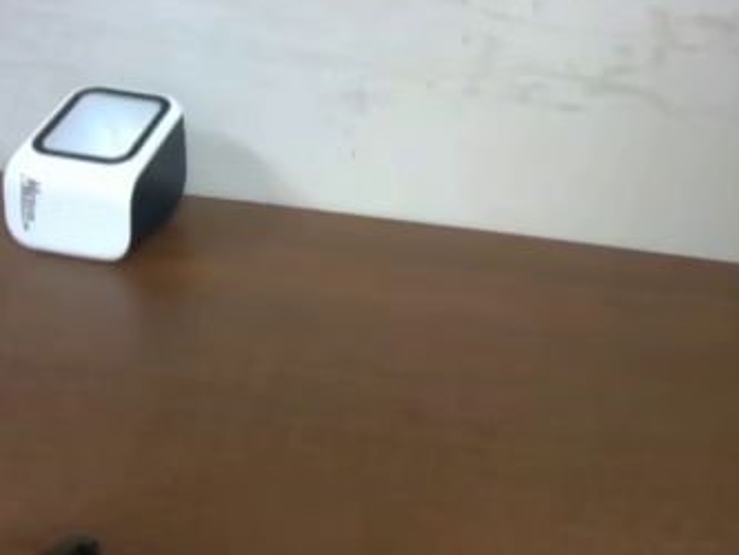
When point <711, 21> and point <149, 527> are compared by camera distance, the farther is point <711, 21>.
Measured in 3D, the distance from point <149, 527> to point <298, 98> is 39 cm.
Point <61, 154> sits 53 cm from the camera.
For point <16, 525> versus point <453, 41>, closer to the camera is point <16, 525>.
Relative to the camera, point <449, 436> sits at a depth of 38 cm.
